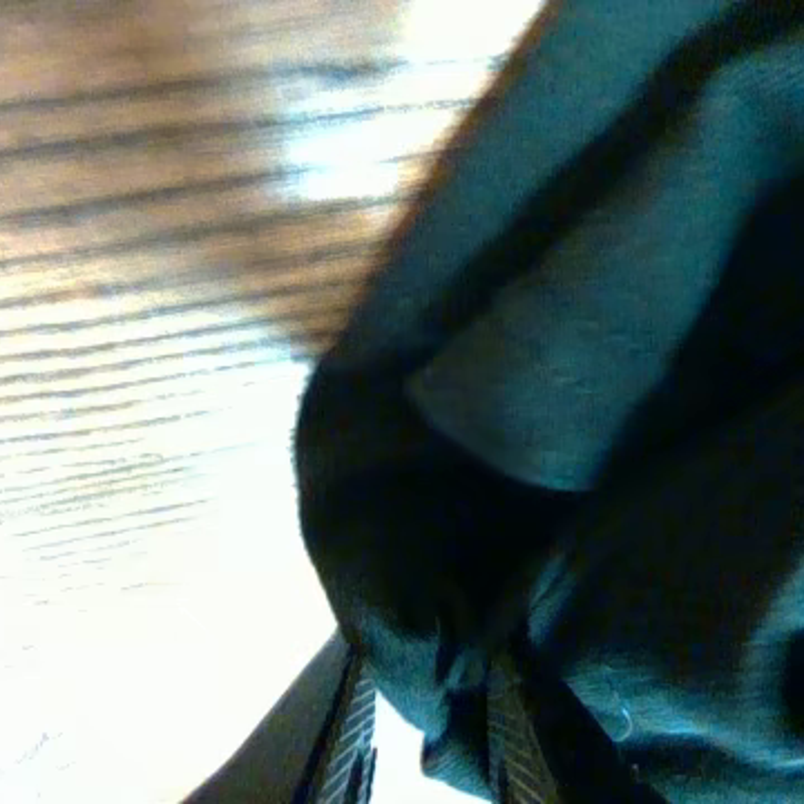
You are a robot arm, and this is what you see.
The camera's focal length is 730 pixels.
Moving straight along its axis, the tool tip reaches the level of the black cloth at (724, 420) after 0.03 m.
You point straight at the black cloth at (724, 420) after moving 0.04 m to the right and 0.02 m up.
